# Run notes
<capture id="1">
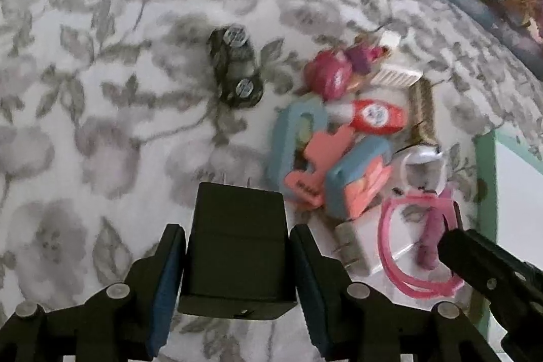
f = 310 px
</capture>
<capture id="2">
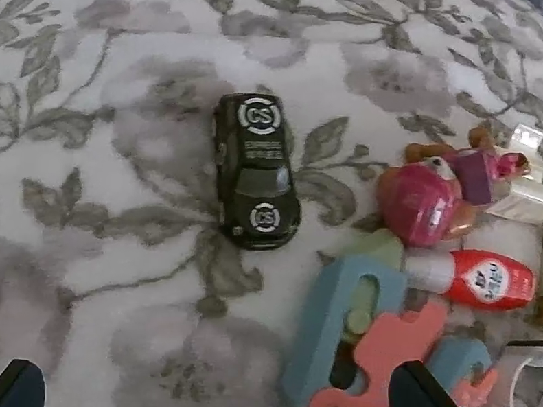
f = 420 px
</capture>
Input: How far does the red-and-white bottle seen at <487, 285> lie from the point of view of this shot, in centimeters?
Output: 16.5 centimeters.
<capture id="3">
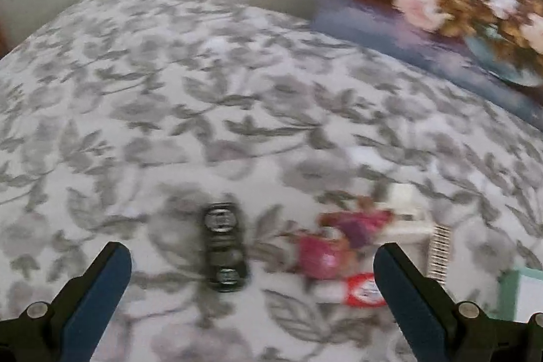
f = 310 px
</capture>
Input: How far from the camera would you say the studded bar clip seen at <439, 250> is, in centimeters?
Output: 22.9 centimeters.
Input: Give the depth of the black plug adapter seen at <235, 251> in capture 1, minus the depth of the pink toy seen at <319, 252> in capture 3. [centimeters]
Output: -10.2 centimeters.
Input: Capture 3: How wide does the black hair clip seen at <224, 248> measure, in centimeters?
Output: 3.0 centimeters.
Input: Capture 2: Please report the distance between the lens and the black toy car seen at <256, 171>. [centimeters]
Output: 16.8 centimeters.
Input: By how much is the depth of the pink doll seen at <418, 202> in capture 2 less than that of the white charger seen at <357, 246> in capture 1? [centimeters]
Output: 2.9 centimeters.
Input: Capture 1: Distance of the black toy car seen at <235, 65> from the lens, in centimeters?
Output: 22.7 centimeters.
